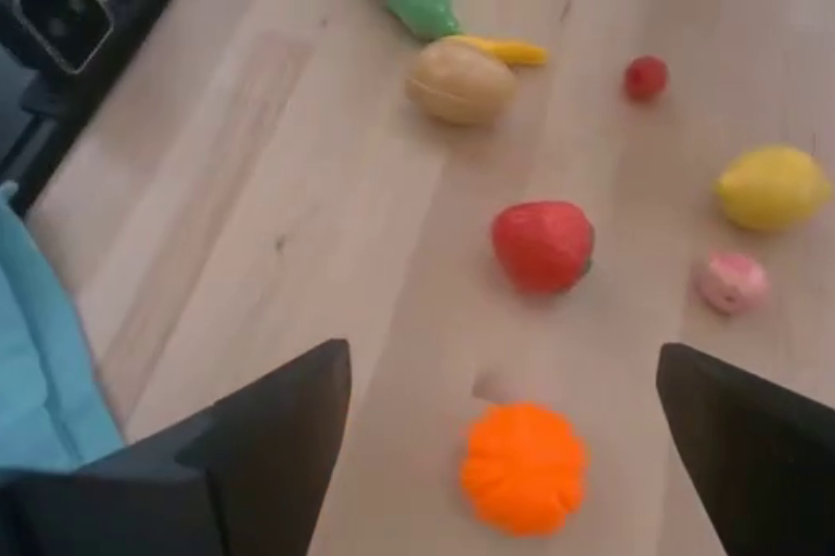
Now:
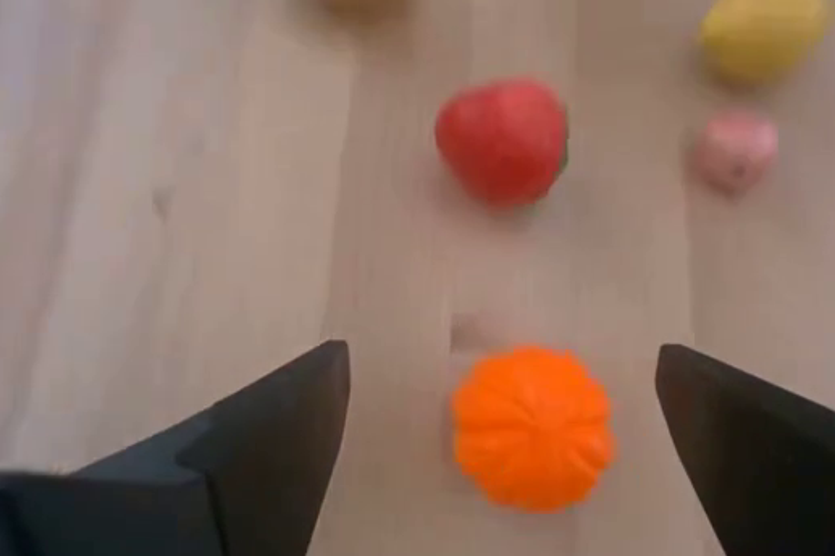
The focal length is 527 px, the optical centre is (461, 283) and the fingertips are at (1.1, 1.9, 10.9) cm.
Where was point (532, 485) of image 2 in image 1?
[516, 512]
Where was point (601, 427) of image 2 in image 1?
[574, 475]
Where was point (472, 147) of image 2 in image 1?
[516, 247]
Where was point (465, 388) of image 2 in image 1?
[478, 426]
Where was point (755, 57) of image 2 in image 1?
[756, 214]
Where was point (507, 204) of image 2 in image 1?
[536, 294]
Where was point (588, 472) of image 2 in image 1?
[559, 510]
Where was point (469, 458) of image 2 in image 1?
[470, 480]
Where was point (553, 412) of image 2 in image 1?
[539, 456]
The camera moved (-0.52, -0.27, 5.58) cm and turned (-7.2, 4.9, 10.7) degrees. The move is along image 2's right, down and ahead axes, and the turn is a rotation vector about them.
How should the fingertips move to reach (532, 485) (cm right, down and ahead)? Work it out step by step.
Same point in image 1: (516, 512)
Lens distortion: small
With the camera's turn undone = (516, 512) rotated by (7.2, -4.9, -10.7) degrees = (503, 427)
Disparity in y = 427 - 485 = -58 px
Pixels from centre = 427 - 283 = 144 px
Depth = (focal length · move down - pixels from centre · move ahead) / disparity = (527 · (-0.27) - 144 · 5.58) / (-58) = (-142.29 - 803.52) / (-58) = -945.81 / (-58) = 16.3 cm
Right of the camera = (x - centre x) · depth / focal length = (532 - 461) · 16.3 / 527 = 2.2 cm
Down from the camera = (y - centre y) · depth / focal length = (485 - 283) · 16.3 / 527 = 6.2 cm
From the fingertips = (right, down, depth) - fingertips = (2.2, 6.2, 16.3) - (1.1, 1.9, 10.9) = (1.1, 4.3, 5.4) cm
Would the fingertips close on that exact spot? no
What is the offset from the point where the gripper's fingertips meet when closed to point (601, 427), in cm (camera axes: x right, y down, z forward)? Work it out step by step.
Same point in image 1: (574, 475)
Lens distortion: small
With the camera's turn undone = (574, 475) rotated by (7.2, -4.9, -10.7) degrees = (551, 382)
Disparity in x = 551 - 601 = -50 px
Pixels from centre = 551 - 461 = 90 px
Depth = (focal length · move right - pixels from centre · move ahead) / disparity = (527 · (-0.52) - 90 · 5.58) / (-50) = (-274.04 - 502.2) / (-50) = -776.24 / (-50) = 15.5 cm
Right of the camera = (x - centre x) · depth / focal length = (601 - 461) · 15.5 / 527 = 4.1 cm
Down from the camera = (y - centre y) · depth / focal length = (427 - 283) · 15.5 / 527 = 4.2 cm
From the fingertips = (right, down, depth) - fingertips = (4.1, 4.2, 15.5) - (1.1, 1.9, 10.9) = (3.0, 2.3, 4.6) cm
Would the fingertips close on that exact spot? no
